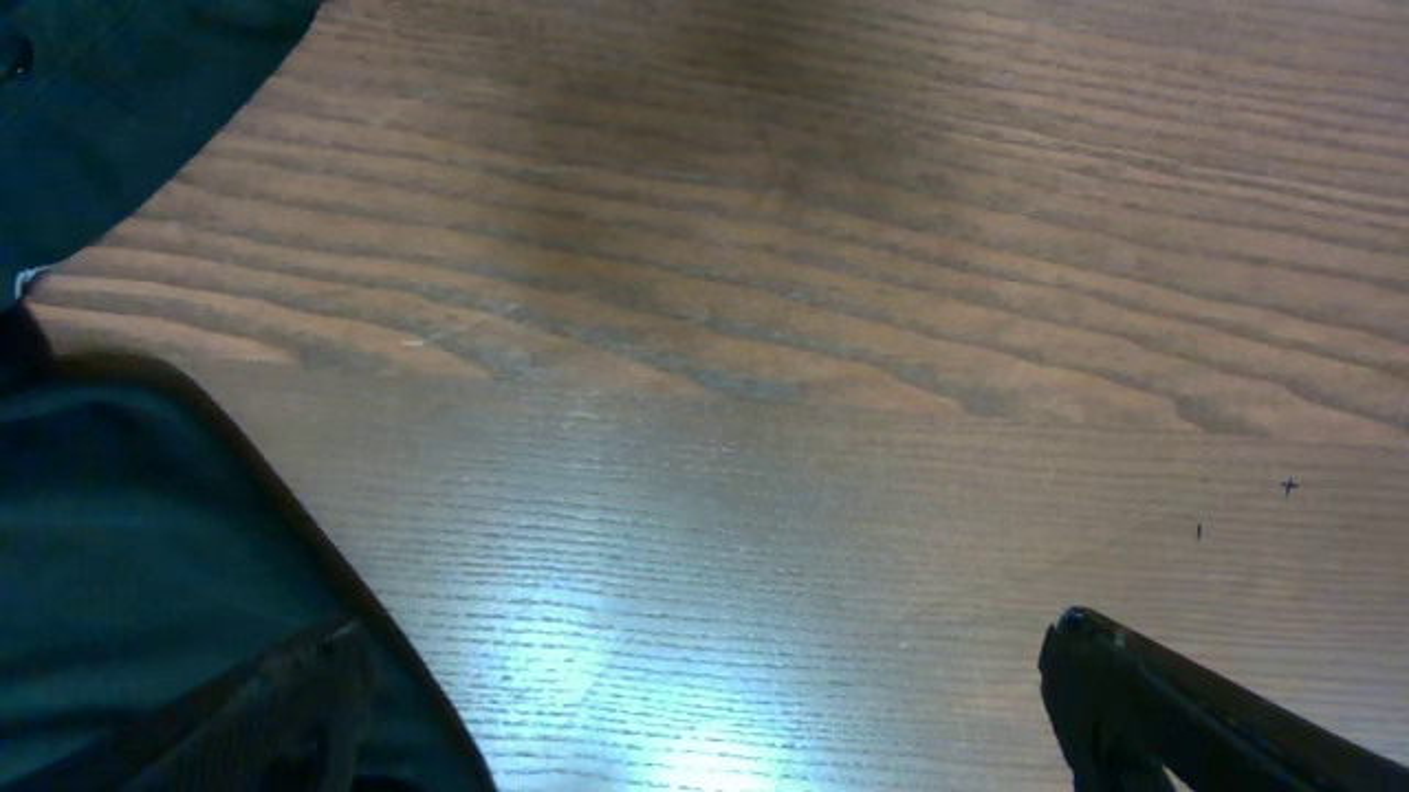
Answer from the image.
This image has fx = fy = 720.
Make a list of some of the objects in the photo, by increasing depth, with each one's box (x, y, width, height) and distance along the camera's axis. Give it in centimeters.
dark green fabric: [0, 0, 319, 310]; 20.8 cm
dark green fabric: [0, 363, 491, 429]; 21.7 cm

